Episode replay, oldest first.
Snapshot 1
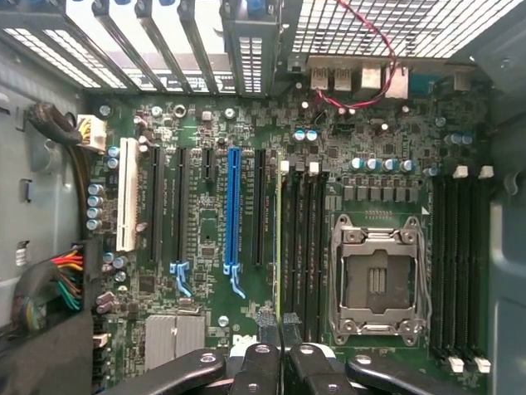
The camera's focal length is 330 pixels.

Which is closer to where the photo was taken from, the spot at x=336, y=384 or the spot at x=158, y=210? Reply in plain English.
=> Between the spot at x=336, y=384 and the spot at x=158, y=210, the one closer to the camera is the spot at x=336, y=384.
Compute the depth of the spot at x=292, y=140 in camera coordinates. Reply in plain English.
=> The distance from the camera to the spot at x=292, y=140 is 264 millimeters.
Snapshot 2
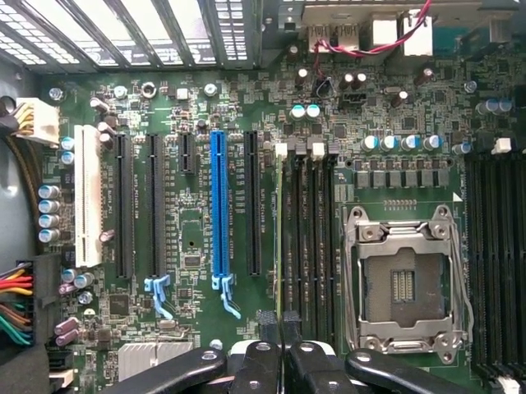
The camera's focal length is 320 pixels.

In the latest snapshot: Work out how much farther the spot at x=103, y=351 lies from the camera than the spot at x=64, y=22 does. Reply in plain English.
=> Behind the spot at x=64, y=22, at a greater camera distance, sits the spot at x=103, y=351, by 49 millimeters.
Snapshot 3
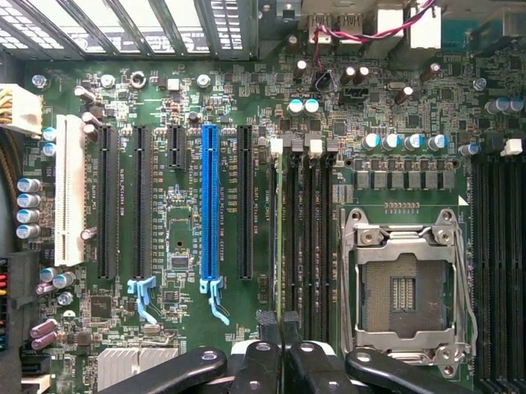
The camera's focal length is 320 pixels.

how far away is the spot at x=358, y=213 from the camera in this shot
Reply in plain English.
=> The depth of the spot at x=358, y=213 is 197 millimeters.
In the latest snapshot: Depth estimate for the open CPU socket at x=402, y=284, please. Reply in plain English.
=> The scene depth at the open CPU socket at x=402, y=284 is 194 millimeters.
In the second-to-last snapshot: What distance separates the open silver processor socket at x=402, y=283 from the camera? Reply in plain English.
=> The open silver processor socket at x=402, y=283 sits 207 millimeters from the camera.
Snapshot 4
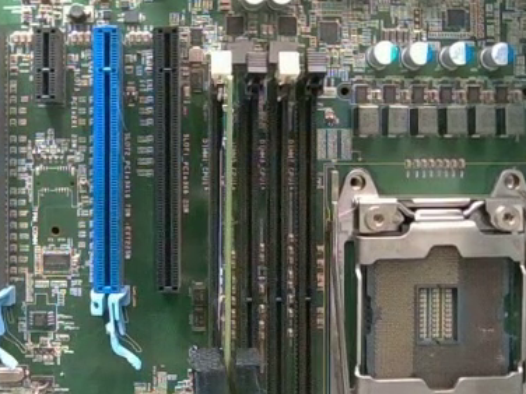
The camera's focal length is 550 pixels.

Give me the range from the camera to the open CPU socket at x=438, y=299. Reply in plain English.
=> From where the picture was taken, the open CPU socket at x=438, y=299 is about 206 millimeters away.
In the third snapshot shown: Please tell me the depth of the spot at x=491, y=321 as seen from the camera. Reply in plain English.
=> The z-distance from the camera to the spot at x=491, y=321 is 195 millimeters.
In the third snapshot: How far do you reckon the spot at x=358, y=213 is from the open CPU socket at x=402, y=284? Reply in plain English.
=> The distance from the spot at x=358, y=213 to the open CPU socket at x=402, y=284 is 50 millimeters.
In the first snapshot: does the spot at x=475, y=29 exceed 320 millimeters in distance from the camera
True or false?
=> false
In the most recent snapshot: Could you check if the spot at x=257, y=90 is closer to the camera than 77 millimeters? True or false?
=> false
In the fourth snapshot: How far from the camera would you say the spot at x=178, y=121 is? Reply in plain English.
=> From where the picture was taken, the spot at x=178, y=121 is about 188 millimeters away.
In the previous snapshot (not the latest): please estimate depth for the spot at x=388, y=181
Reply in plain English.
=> The camera's distance to the spot at x=388, y=181 comes out to 196 millimeters.
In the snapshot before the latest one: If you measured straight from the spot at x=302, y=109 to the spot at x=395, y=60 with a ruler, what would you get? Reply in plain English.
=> The distance separating the spot at x=302, y=109 and the spot at x=395, y=60 is roughly 63 millimeters.
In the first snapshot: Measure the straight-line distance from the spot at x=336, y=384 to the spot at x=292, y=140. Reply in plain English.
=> The actual distance between the spot at x=336, y=384 and the spot at x=292, y=140 is close to 208 millimeters.
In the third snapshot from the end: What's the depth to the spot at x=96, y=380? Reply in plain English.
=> Along the camera's viewing axis, the spot at x=96, y=380 is 205 millimeters out.
